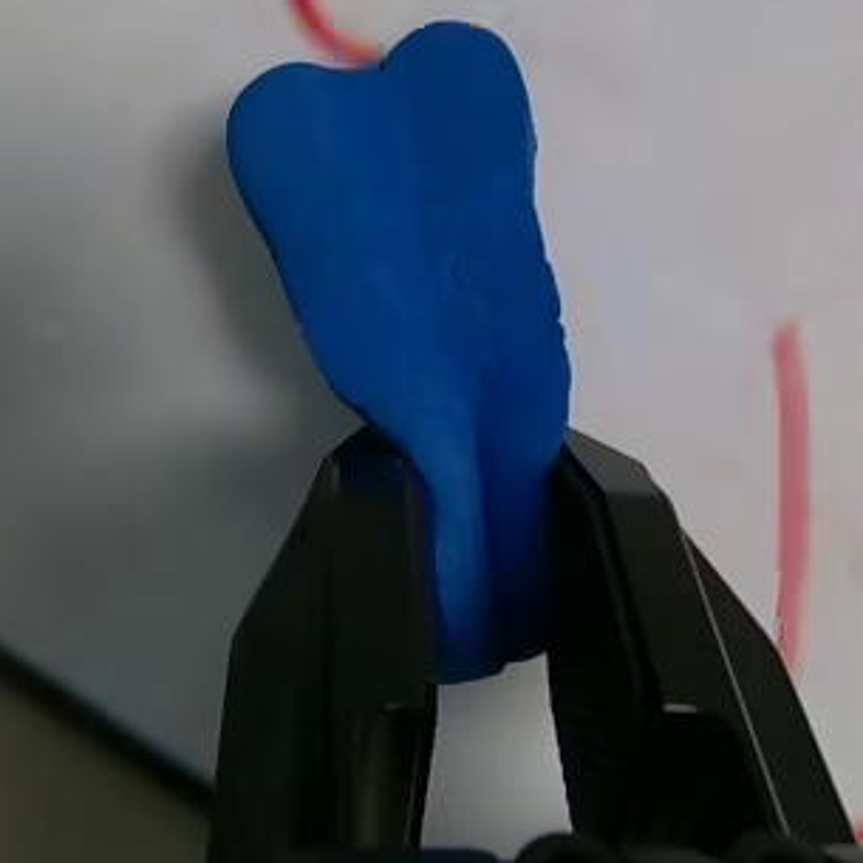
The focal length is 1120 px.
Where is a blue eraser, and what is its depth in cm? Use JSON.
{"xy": [386, 179], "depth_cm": 11.9}
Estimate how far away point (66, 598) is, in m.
0.158
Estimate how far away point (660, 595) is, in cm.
9.4
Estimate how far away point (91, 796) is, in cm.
15.9
